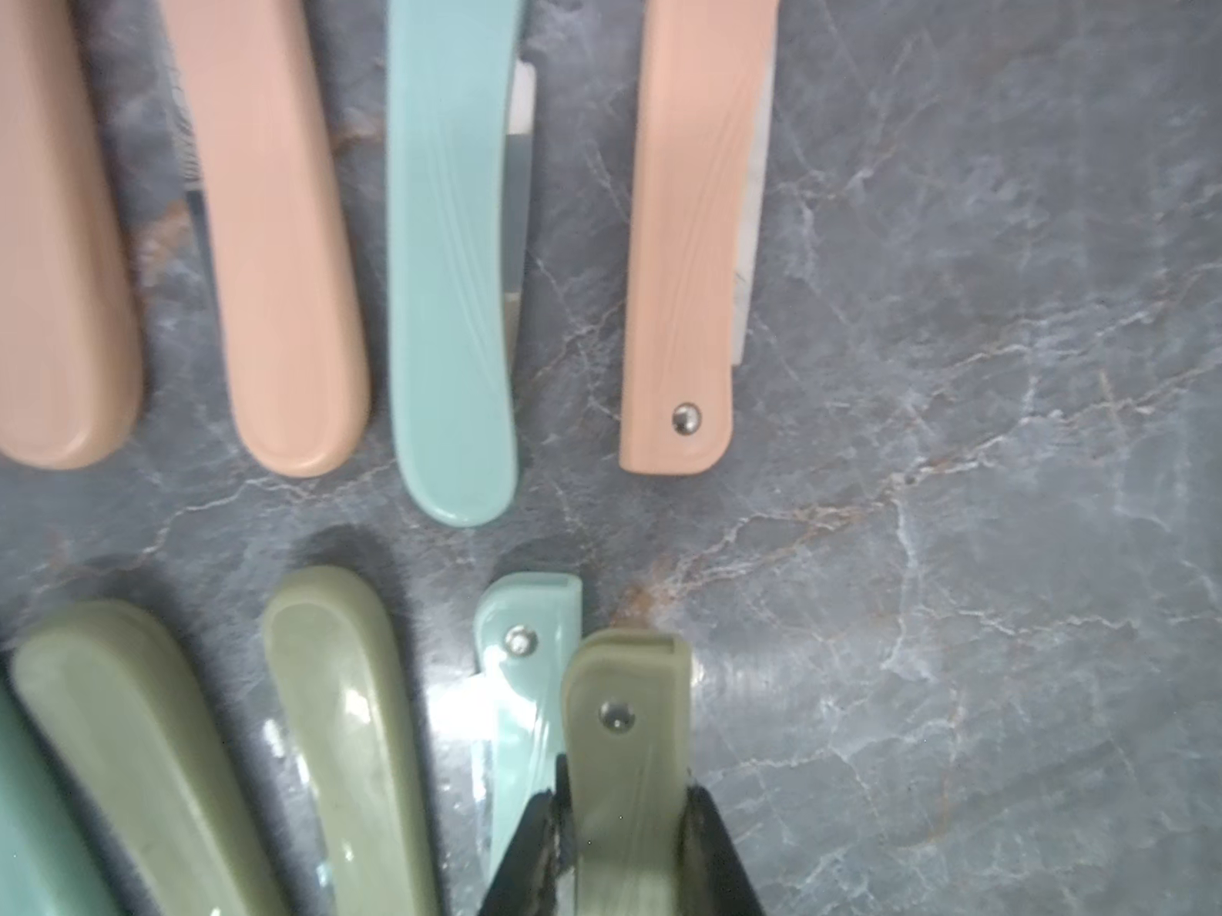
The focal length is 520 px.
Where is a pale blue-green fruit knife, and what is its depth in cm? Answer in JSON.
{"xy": [457, 110], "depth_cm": 8.6}
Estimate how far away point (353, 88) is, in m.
0.090
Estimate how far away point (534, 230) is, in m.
0.099
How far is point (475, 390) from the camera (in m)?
0.095
